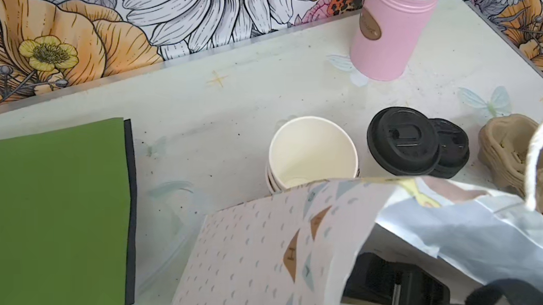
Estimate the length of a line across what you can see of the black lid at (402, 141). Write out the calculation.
Real span: about 8.3 cm
Edges: (367, 141), (438, 141)
Span in the image = 438 - 367 = 71 px
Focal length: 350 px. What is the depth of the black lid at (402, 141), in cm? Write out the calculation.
Distance from the camera = focal length * real span / span in the image = 350 * 8.3 / 71 = 40.9 cm
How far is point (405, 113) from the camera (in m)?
0.415
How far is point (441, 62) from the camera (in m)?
0.665
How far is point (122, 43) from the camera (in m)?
0.516
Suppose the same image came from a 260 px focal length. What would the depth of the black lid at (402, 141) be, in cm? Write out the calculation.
Distance from the camera = focal length * real span / span in the image = 260 * 8.3 / 71 = 30.4 cm
